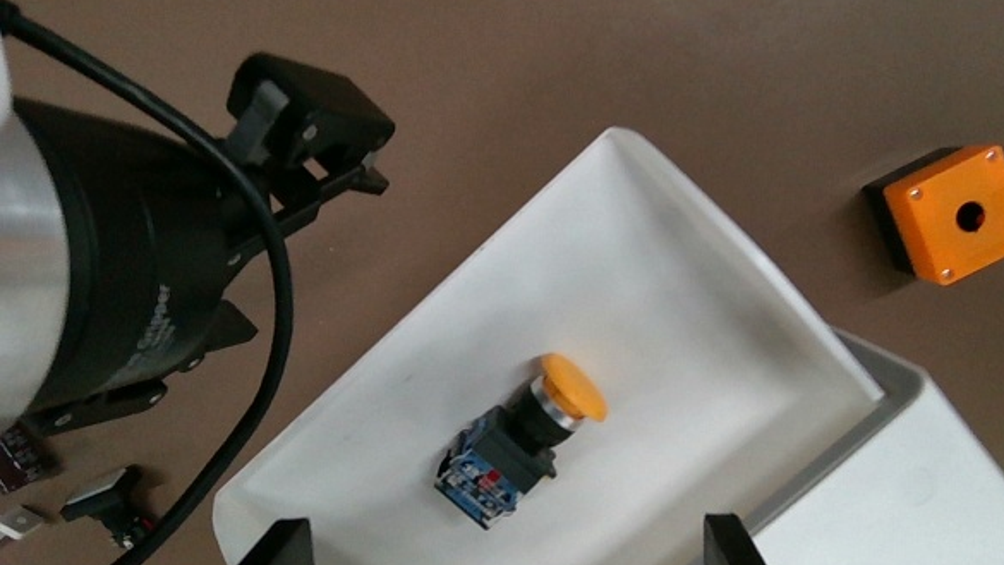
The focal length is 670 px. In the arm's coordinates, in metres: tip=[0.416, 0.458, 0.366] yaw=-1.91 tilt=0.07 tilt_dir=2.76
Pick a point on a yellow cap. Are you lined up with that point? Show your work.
Yellow cap: pixel (570, 387)
Going straight down, the gripper lands at: (527, 357)
Error right in the picture ≈ 0.019 m
Error up in the picture ≈ -0.005 m
Picture right, in the arm's axes = (cos(yaw), sin(yaw)) = (cos(-1.91), sin(-1.91)) = (-0.333, -0.943)
Picture up, in the arm's axes = (-sin(yaw), cos(yaw)) = (0.943, -0.333)
Move = error right × picture right + error up × picture up = 0.019 × (-0.333, -0.943) + (-0.005) × (0.943, -0.333) = (-0.011, -0.016) m
Goal = tip + move = (0.416, 0.458) + (-0.011, -0.016) = (0.405, 0.442) m
Distance to move = √((-0.011)² + (-0.016)²) = 0.019 m
Lined up (within 0.02 m)? 0.019 < 0.02, so yes
